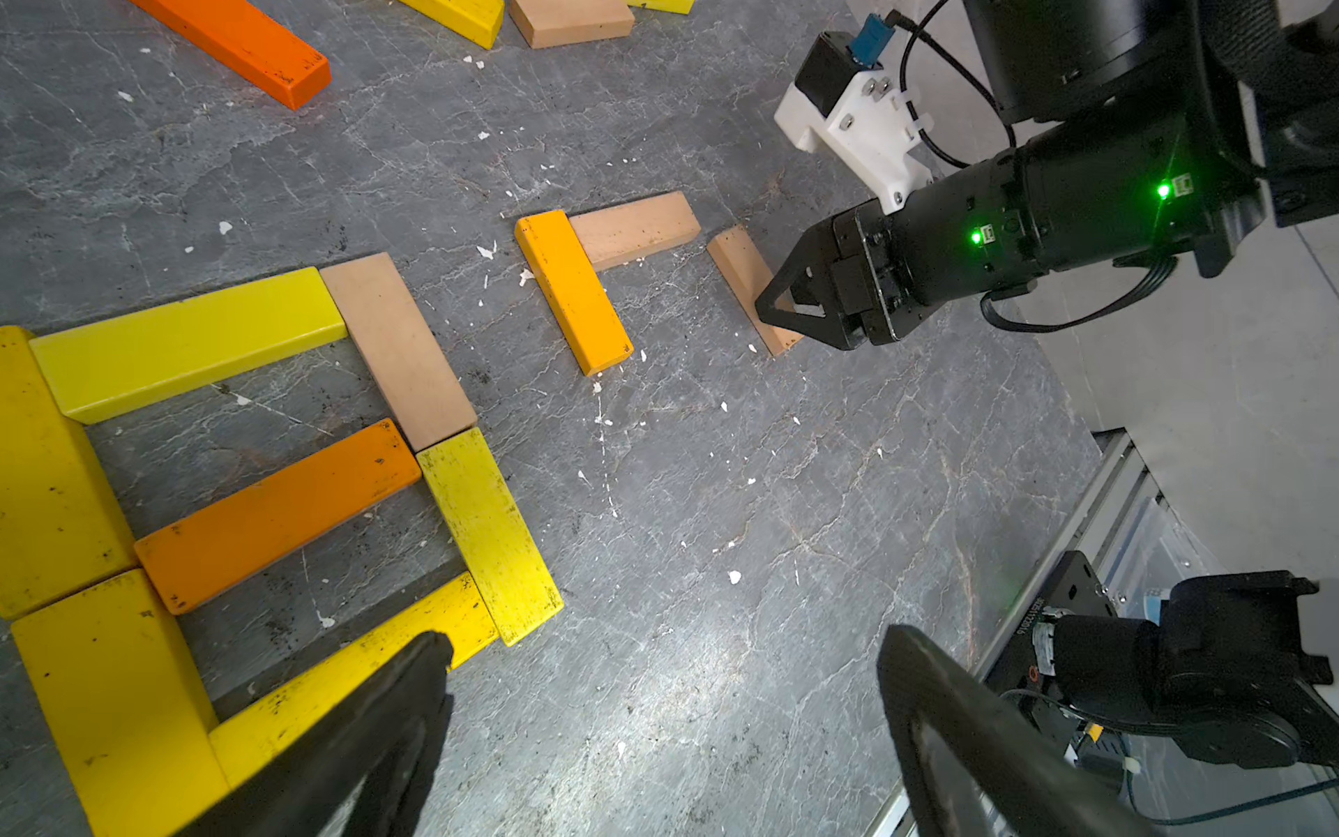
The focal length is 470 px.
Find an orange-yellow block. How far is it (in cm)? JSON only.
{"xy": [551, 245], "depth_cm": 26.4}
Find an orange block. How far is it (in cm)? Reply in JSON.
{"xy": [216, 547], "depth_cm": 16.9}
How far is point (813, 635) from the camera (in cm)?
28.0
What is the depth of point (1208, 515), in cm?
50.5
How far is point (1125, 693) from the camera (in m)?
0.296
